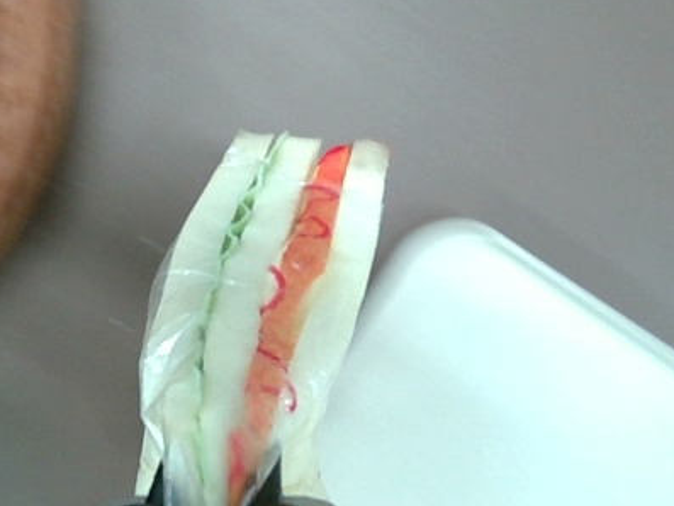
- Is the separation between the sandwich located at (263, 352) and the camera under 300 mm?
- Yes
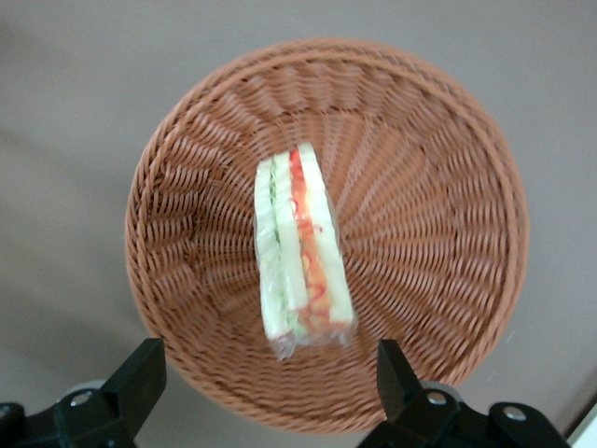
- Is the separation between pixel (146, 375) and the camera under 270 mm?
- Yes
